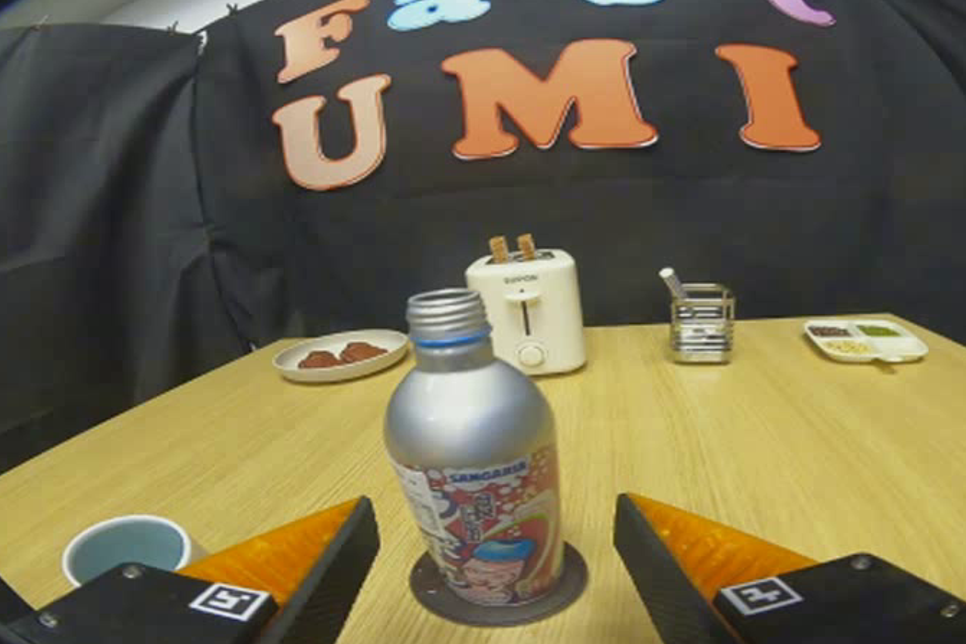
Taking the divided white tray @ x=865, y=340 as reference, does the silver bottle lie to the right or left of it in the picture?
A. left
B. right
A.
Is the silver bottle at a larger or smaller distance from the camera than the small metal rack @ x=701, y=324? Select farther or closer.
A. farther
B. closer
B.
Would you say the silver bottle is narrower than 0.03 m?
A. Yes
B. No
B.
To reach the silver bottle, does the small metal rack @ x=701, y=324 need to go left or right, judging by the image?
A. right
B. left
B.
